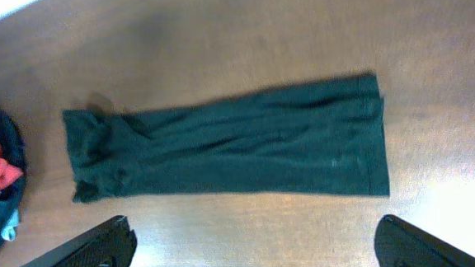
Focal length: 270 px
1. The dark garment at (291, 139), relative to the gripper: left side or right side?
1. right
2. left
1. right
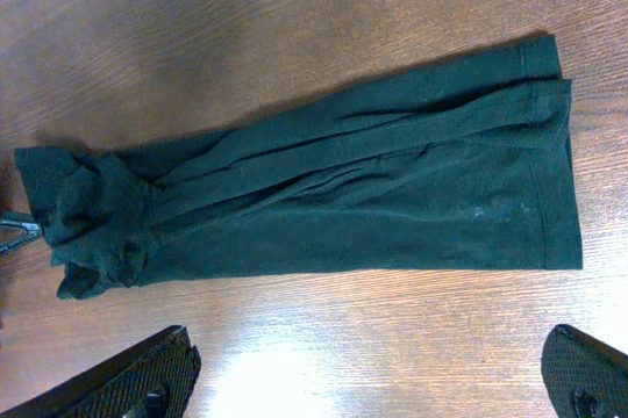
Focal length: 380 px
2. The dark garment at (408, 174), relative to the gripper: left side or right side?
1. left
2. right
2. right
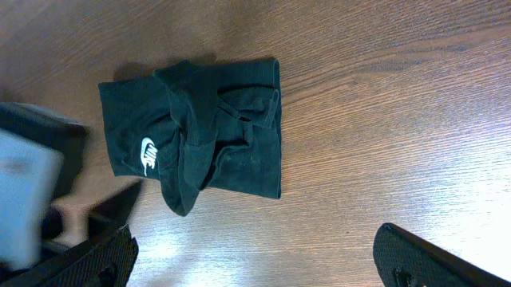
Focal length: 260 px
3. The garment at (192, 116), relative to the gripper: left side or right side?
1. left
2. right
1. left
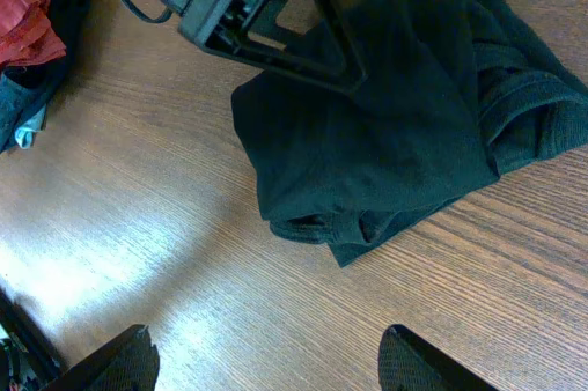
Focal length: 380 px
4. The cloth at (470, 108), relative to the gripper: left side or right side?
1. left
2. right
2. right
